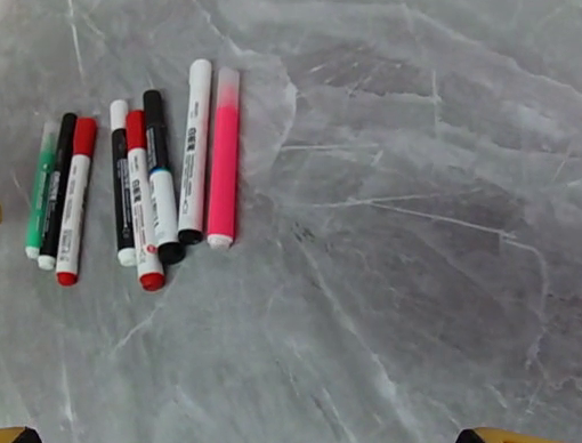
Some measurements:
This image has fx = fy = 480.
Input: the depth at the point at (x=353, y=201) in cm?
Output: about 27.5 centimeters
Input: How far are the point at (x=45, y=441) and the point at (x=353, y=201) from each other in cm?
Output: about 27.4 centimeters
Input: Give an estimate of the distance between the point at (x=304, y=427) and the point at (x=163, y=175). Answer in cm.
Output: about 18.6 centimeters
Input: The point at (x=248, y=204): less than 20 centimeters from camera? Return a boolean.
Output: false
Input: Give me the depth of the point at (x=45, y=441). Answer in cm.
Output: about 29.1 centimeters
Input: I'd like the distance from the camera to the point at (x=163, y=175). Answer in cm.
Output: about 31.8 centimeters
Input: If I'm looking through this camera, how far away is the point at (x=304, y=427) in cm?
Output: about 23.7 centimeters
Input: How far from the camera would you say the point at (x=329, y=47) is in cm?
Output: about 32.4 centimeters
